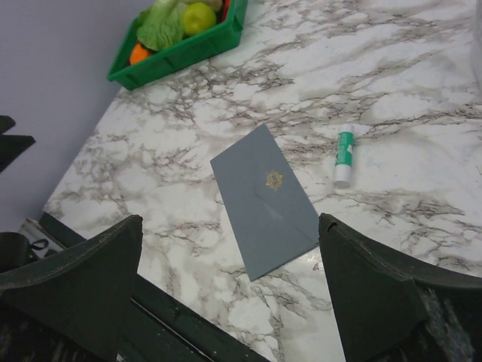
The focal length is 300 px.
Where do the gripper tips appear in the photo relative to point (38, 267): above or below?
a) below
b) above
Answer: b
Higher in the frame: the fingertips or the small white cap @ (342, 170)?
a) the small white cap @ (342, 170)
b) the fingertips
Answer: a
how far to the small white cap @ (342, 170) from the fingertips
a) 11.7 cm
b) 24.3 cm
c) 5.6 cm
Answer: b
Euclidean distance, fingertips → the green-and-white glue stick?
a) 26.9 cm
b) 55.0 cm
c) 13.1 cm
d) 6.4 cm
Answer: a
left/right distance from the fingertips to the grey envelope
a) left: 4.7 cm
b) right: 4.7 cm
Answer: b
